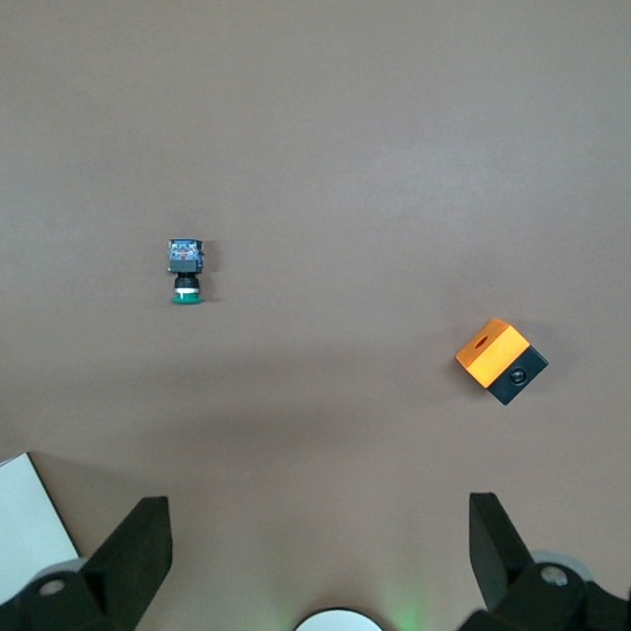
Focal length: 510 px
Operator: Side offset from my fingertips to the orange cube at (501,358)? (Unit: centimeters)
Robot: 18.1 centimeters to the right
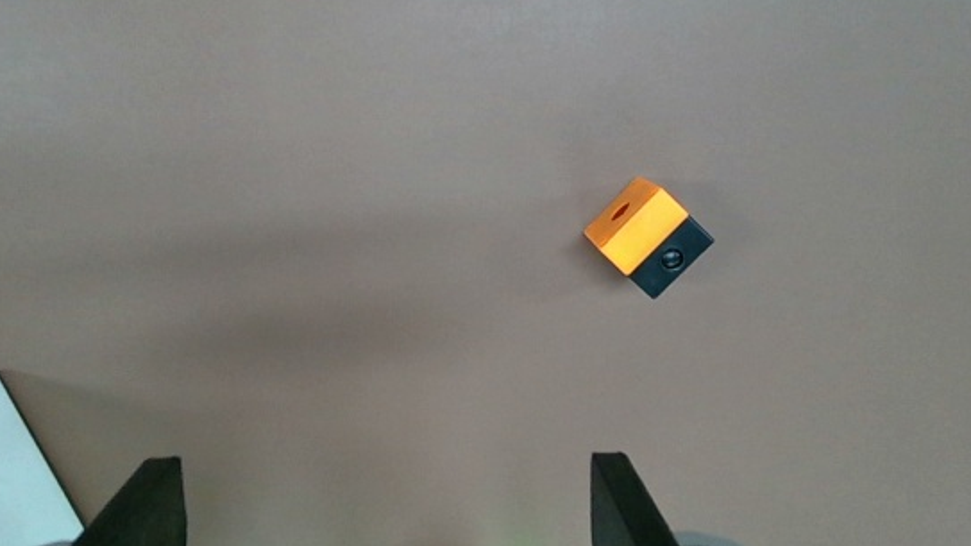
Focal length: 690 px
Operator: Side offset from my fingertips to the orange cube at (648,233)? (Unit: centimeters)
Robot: 19.0 centimeters to the right
